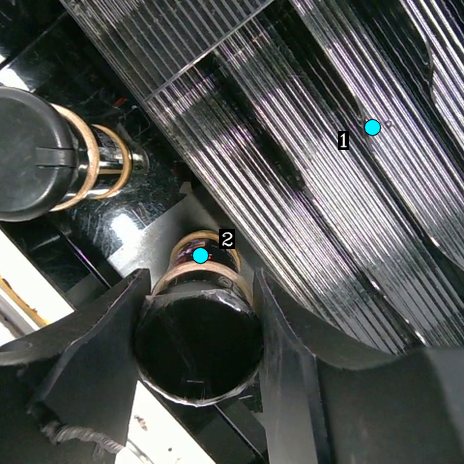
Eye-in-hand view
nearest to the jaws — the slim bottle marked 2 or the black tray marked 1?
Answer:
The slim bottle.
